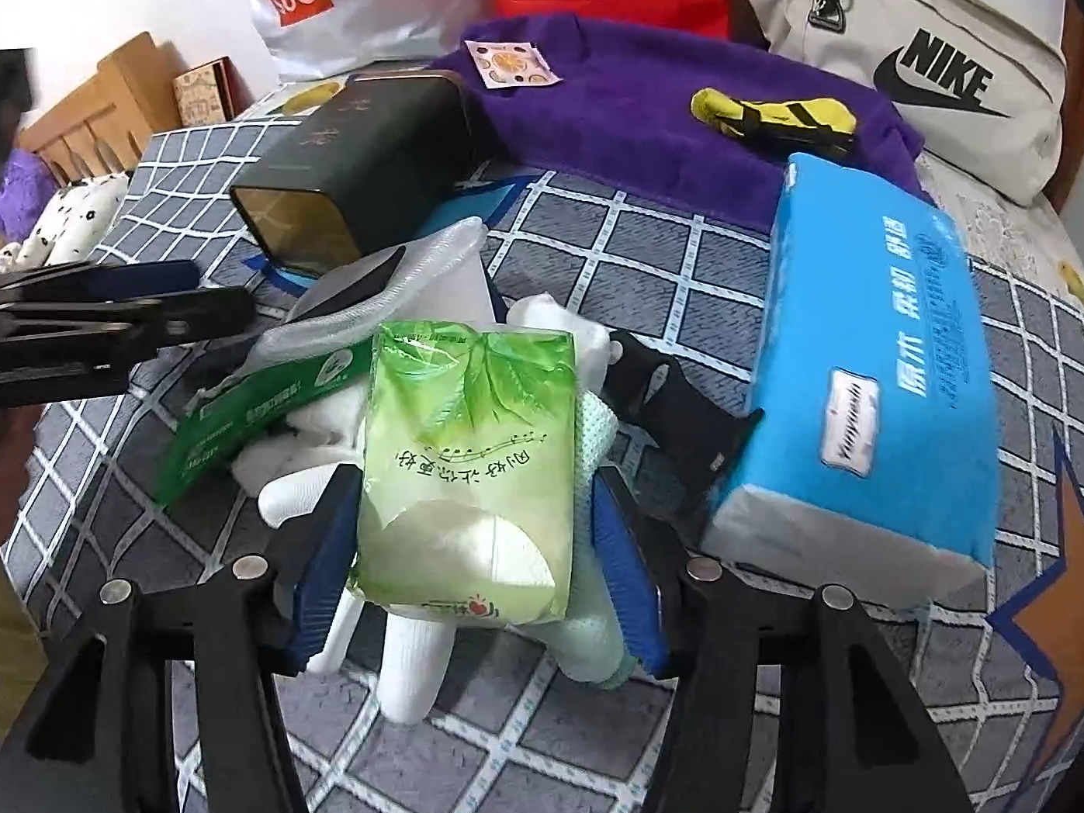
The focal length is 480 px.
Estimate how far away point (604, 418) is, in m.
0.122
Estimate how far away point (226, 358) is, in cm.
20.9
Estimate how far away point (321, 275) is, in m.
0.239
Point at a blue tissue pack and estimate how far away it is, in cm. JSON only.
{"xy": [865, 482], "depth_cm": 8.0}
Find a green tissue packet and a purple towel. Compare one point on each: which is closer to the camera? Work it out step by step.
Green tissue packet: at (469, 443), depth ≈ 11.0 cm
Purple towel: at (620, 124), depth ≈ 21.4 cm
Depths: 11.0 < 21.4
Closer: green tissue packet
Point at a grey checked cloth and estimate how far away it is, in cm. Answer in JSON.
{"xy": [521, 748], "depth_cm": 10.5}
